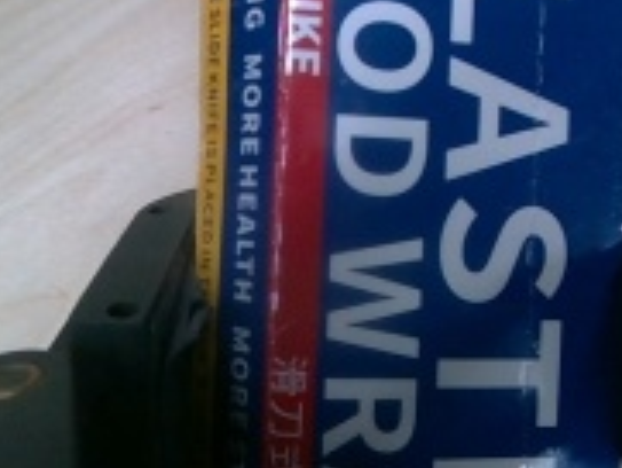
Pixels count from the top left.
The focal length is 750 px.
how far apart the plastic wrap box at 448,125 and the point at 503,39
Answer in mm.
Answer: 12 mm.
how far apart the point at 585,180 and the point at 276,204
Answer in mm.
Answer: 36 mm.
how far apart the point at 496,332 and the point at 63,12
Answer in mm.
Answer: 181 mm.
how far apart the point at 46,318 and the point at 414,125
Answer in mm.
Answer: 166 mm.
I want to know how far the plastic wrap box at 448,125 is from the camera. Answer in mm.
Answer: 82 mm.
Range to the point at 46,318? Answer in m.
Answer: 0.217 m.
